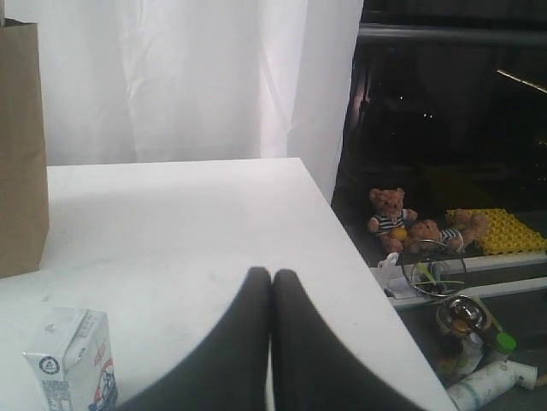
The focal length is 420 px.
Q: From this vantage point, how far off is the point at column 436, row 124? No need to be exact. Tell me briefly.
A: The point at column 436, row 124 sits 239 centimeters from the camera.
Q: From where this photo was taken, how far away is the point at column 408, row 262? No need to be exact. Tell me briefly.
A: The camera is separated from the point at column 408, row 262 by 158 centimeters.
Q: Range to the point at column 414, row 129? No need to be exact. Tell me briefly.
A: In camera coordinates, the point at column 414, row 129 has a depth of 240 centimeters.
